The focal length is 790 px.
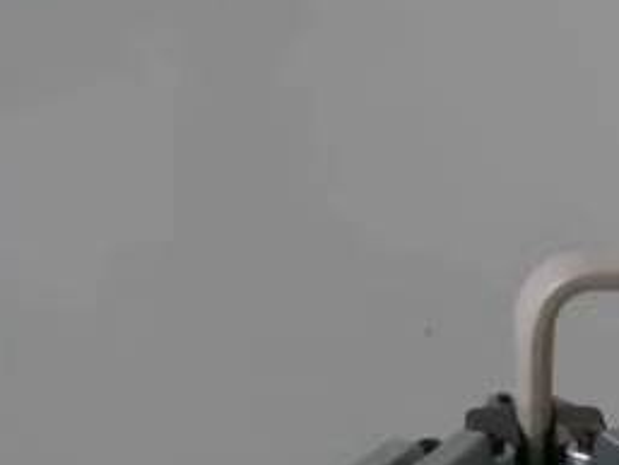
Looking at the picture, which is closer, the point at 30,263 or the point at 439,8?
the point at 439,8

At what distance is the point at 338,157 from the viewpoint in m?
0.524

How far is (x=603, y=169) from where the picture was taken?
0.492 meters

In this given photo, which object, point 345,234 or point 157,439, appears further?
point 157,439

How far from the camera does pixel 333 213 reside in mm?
531

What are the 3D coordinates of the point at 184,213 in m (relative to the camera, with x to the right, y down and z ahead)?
(-0.078, -0.013, 0.550)

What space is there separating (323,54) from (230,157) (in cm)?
9.1

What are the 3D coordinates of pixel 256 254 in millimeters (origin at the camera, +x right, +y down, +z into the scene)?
(-32, 14, 545)

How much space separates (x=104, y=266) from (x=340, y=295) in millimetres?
157

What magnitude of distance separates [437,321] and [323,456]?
12.4cm

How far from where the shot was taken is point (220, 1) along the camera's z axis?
524 mm

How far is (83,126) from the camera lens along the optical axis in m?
0.554

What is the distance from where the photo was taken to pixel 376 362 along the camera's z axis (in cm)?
54.2

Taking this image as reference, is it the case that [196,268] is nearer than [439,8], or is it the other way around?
[439,8]

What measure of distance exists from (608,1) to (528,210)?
0.144 metres

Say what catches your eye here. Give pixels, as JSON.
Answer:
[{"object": "white cover handle", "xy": [617, 266]}]

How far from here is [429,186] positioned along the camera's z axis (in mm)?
516

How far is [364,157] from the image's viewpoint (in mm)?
521
